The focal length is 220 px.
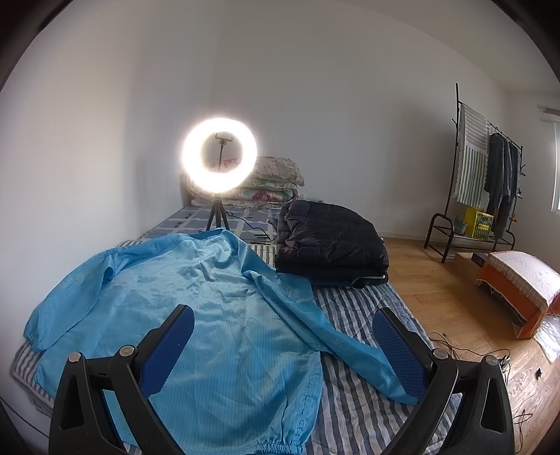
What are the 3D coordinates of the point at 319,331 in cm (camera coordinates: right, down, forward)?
(7.6, 17.6, 39.0)

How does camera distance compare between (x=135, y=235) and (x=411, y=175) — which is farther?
(x=411, y=175)

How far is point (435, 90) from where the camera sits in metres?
1.407

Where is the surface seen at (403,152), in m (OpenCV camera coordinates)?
(1.185, -0.852, 1.700)

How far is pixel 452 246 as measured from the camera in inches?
66.66

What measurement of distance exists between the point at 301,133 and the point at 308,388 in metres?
1.807

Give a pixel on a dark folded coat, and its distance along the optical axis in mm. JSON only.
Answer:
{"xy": [329, 242], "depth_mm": 526}

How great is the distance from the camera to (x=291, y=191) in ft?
4.527

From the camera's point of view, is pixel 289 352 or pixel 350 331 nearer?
pixel 289 352

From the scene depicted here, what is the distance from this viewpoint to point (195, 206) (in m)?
1.376

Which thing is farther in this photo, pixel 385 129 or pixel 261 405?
pixel 385 129

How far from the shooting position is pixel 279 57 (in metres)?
1.382

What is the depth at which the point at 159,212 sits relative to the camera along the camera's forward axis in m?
1.044

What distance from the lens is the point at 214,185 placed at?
0.775 meters

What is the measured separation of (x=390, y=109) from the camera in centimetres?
155.1

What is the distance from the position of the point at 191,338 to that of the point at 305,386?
235 millimetres

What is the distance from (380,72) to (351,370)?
2.282 m

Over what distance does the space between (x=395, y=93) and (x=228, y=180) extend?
189.7 centimetres
